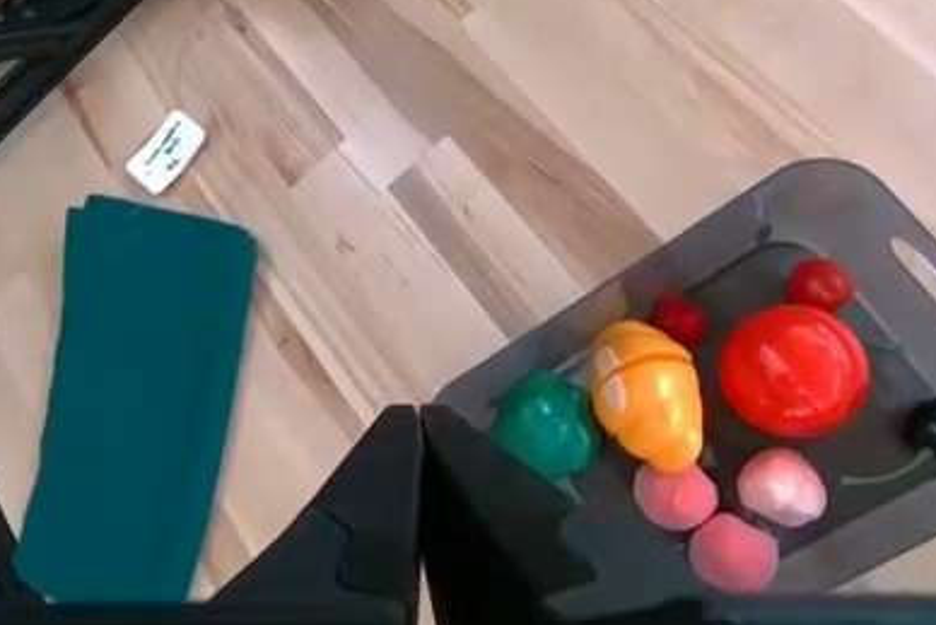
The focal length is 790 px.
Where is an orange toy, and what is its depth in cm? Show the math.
Position in the image: (642, 382)
Opposite edges: (645, 324), (645, 459)
Size in the image = 459 − 324 = 135 px
Real size ≈ 5.7 cm
Distance = focal length × real size / size in the image = 790 × 5.7 / 135 = 33.4 cm
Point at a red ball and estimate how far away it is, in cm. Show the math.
Position in the image: (794, 372)
Opposite edges: (752, 423), (835, 319)
Size in the image = √((835 − 752)² + (423 − 319)²) = 133 px
Real size ≈ 5.2 cm
Distance = focal length × real size / size in the image = 790 × 5.2 / 133 = 30.9 cm
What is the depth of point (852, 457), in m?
0.34
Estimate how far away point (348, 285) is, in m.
0.43
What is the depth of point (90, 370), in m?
0.47
